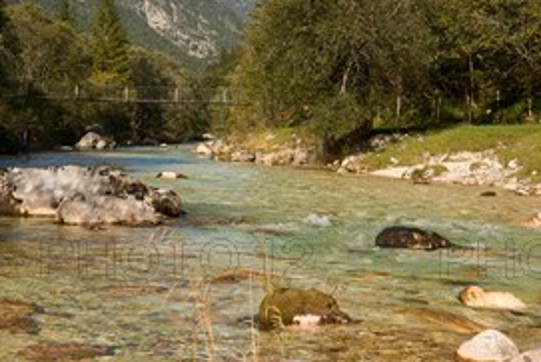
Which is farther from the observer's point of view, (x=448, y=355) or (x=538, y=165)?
(x=538, y=165)

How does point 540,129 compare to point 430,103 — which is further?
point 430,103

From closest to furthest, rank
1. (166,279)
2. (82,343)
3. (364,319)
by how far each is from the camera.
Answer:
(82,343) → (364,319) → (166,279)

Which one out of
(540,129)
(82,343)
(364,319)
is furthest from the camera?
(540,129)

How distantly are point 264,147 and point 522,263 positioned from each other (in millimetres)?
44517

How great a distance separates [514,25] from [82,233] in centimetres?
3811

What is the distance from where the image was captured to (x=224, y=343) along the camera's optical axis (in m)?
10.8

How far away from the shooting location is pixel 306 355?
10.4 m

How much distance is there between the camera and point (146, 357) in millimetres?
9998

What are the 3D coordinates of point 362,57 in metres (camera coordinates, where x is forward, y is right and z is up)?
(48.85, 5.57, 7.56)

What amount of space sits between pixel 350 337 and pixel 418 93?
4825 cm

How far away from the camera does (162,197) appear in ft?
82.9

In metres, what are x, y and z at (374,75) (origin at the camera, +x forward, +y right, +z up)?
(49.51, 6.38, 6.54)

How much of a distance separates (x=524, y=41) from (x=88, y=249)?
3862 cm

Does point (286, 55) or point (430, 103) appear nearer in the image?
point (286, 55)

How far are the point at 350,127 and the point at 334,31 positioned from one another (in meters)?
5.76

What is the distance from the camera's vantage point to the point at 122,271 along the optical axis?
1578 centimetres

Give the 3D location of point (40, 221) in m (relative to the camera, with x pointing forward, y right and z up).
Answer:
(23.49, -6.81, -1.18)

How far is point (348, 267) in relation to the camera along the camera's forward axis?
55.8 ft

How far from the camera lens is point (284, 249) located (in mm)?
19271

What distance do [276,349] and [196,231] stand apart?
11482mm

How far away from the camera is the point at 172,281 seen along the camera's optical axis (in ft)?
49.1

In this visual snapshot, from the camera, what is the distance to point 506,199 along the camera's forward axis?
31283 mm
